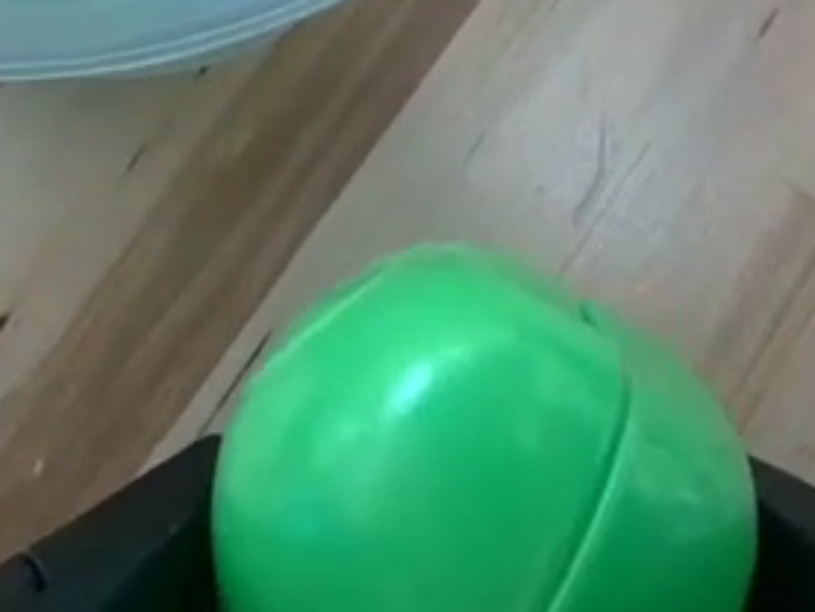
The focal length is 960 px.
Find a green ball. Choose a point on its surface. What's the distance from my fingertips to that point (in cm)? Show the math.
Where the fingertips would meet: pixel (479, 488), depth ≈ 11.0 cm
Green ball: pixel (483, 504), depth ≈ 7.2 cm
Forward = object depth − fingertip depth = 7.2 − 11.0 = -3.8 cm
Right of the fingertips ≈ -0.3 cm
Down from the fingertips ≈ -0.5 cm
Straight-line distance = √(forward² + right² + down²) = √((-3.8)² + (-0.3)² + (-0.5)²) = 3.8 cm
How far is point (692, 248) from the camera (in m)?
0.12
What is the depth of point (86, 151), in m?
0.12
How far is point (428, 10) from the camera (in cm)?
12.3
